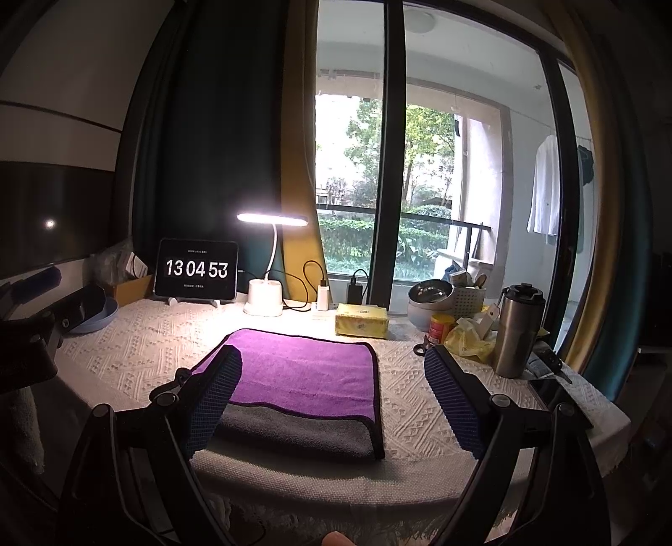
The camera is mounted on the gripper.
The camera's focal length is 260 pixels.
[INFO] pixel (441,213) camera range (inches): 98.7
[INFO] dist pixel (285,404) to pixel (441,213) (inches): 103.4
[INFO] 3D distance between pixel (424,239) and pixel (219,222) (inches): 89.9
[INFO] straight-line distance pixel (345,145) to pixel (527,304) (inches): 64.4
